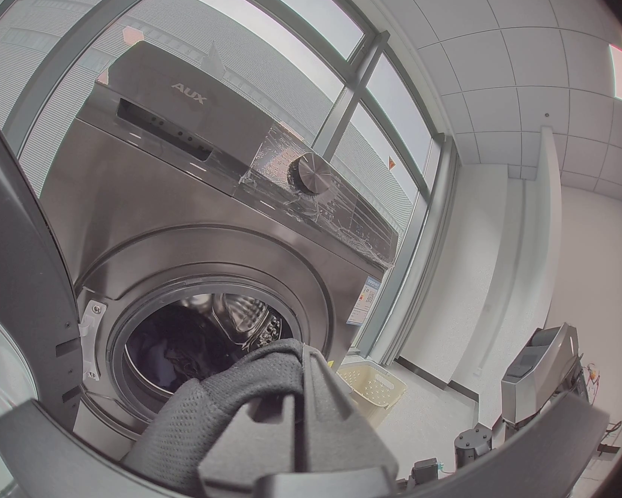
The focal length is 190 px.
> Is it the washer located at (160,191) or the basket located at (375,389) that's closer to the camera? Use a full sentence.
Looking at the washer located at (160,191) and the basket located at (375,389), the camera sits closer to the washer.
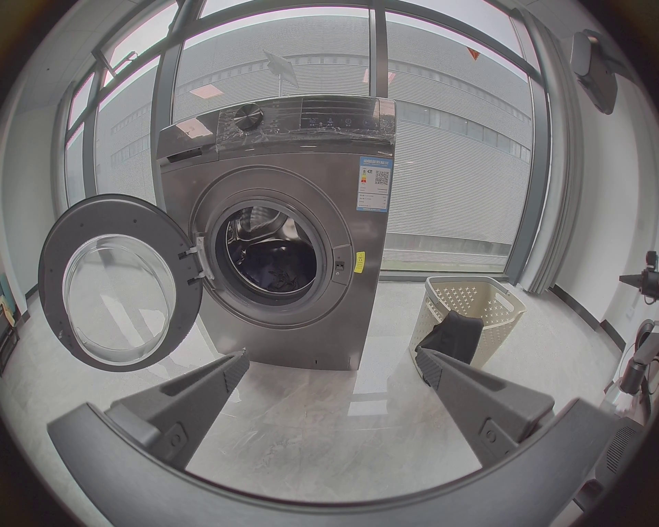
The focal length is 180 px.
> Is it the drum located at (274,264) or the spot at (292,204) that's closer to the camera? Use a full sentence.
Looking at the drum located at (274,264) and the spot at (292,204), the camera sits closer to the spot at (292,204).
